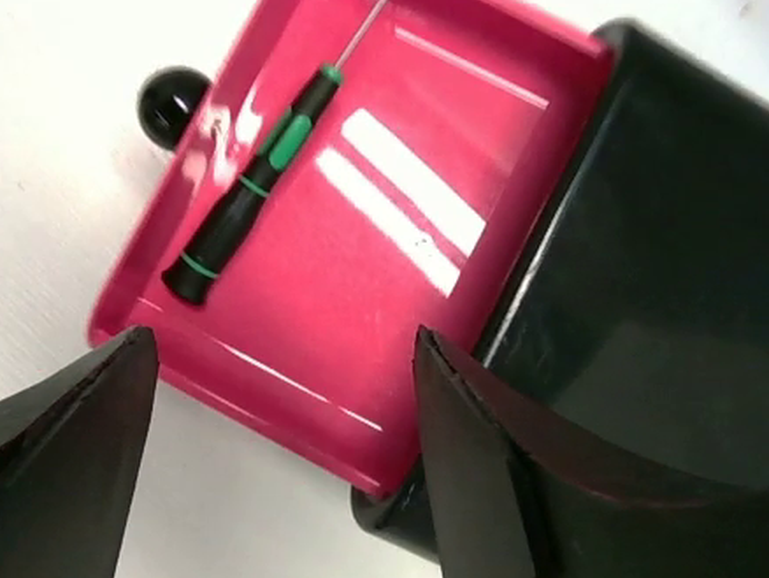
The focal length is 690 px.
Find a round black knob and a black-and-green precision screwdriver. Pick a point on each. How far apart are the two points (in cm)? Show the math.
Round black knob: pixel (174, 90), depth: about 24.2 cm
Black-and-green precision screwdriver: pixel (190, 278), depth: about 25.0 cm
Offset in the image plane: about 6.6 cm
Depth offset = 25.0 - 24.2 = 0.8 cm
Straight-line distance = sqrt(offset in the image plane^2 + depth offset^2) = sqrt(6.6^2 + 0.8^2) = 6.6 cm
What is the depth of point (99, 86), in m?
0.37
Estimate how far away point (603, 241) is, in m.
0.21
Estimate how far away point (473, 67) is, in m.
0.26
